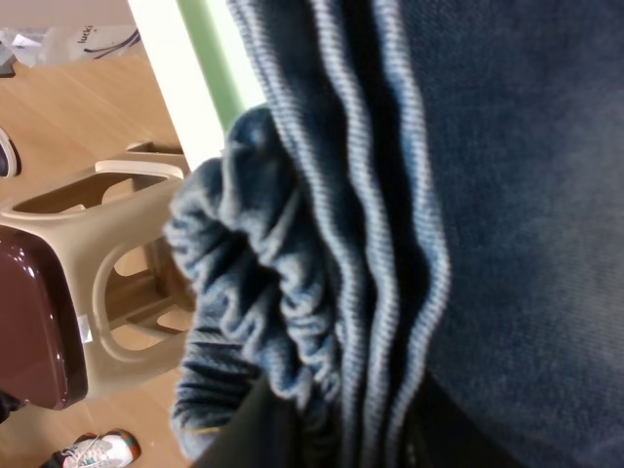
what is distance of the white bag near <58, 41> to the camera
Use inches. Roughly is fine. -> Around 38 inches.
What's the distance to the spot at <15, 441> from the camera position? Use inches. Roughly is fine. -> Around 71 inches.
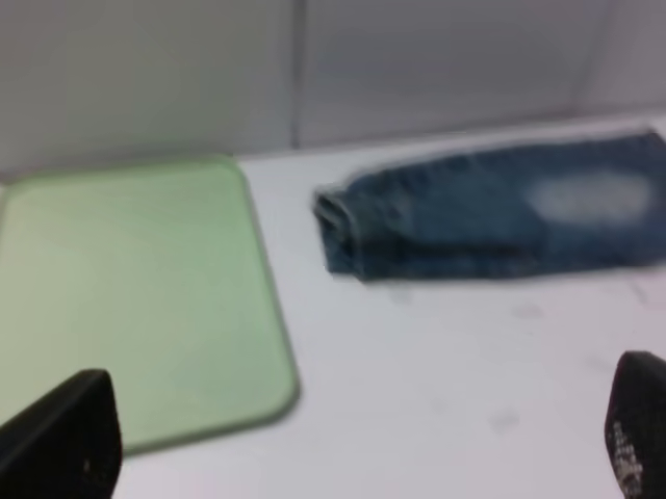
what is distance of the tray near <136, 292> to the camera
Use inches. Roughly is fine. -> Around 23 inches.
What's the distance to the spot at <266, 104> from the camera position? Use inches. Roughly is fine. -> Around 26 inches.
